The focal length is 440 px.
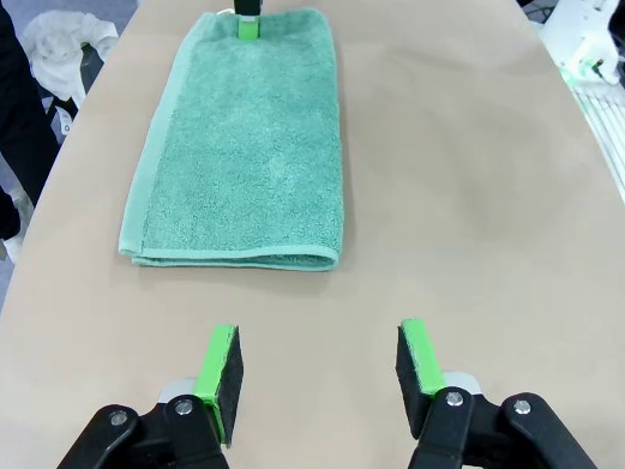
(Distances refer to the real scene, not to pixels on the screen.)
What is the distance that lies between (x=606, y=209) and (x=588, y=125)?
5.47 inches

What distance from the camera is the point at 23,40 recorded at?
1.085m

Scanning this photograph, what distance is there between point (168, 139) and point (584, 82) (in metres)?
0.810

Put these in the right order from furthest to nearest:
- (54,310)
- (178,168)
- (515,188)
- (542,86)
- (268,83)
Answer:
(542,86) > (268,83) > (515,188) > (178,168) > (54,310)

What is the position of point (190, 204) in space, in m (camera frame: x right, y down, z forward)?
(-0.100, -0.024, 0.347)

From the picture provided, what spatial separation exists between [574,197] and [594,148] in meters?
0.108

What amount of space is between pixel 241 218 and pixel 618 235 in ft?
1.247

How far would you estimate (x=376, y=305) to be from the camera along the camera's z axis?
31.8 cm

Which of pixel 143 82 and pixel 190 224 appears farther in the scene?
pixel 143 82

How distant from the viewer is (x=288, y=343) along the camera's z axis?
0.974ft

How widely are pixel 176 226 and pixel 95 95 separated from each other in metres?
0.204

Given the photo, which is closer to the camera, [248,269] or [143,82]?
[248,269]

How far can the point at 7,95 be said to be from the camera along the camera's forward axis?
70.5 centimetres

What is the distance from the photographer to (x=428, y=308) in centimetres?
32.0

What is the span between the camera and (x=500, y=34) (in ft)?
1.825

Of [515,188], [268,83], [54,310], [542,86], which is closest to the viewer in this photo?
[54,310]

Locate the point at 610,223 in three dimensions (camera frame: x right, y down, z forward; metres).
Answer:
(0.315, -0.010, 0.386)

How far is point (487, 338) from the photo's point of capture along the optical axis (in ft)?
1.020

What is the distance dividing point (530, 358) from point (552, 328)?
3.7 centimetres

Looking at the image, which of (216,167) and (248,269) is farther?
(216,167)

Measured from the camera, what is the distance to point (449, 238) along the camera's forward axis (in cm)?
35.6

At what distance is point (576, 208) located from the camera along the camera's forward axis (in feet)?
1.283

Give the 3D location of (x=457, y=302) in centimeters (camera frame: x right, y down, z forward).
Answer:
(11.3, 5.4, 32.5)
